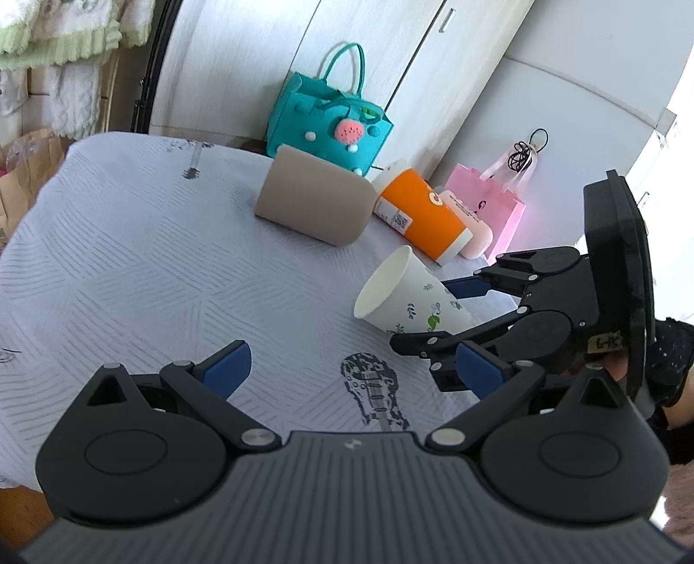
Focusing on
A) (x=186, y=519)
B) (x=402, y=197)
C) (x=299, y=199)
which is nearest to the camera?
(x=186, y=519)

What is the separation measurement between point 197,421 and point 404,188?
1.168ft

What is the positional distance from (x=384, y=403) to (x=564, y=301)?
139 mm

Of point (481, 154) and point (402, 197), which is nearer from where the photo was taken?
point (402, 197)

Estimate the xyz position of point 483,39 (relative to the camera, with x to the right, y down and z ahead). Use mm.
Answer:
(454, -784, 841)

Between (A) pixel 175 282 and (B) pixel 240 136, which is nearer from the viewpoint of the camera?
(A) pixel 175 282

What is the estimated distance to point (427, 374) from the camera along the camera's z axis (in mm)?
255

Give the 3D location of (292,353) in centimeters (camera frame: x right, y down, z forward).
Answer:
(-4.0, 5.9, 21.3)

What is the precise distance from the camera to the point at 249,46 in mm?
663

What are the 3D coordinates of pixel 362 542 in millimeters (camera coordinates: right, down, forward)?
(2, 40, 34)

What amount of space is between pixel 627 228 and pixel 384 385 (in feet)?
0.620

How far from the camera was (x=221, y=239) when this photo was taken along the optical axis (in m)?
0.260

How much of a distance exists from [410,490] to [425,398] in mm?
206

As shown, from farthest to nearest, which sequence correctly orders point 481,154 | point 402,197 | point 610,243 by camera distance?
point 481,154
point 402,197
point 610,243

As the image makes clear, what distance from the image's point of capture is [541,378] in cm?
7.9

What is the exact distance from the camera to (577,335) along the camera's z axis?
0.135 metres

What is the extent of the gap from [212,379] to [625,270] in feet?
0.566

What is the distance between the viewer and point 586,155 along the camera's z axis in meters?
0.689

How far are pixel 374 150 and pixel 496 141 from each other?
1.625ft

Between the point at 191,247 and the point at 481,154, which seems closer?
the point at 191,247

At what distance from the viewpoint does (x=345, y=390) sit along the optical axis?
0.684 feet

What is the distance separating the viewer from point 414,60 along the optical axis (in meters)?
0.849

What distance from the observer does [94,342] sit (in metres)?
0.144
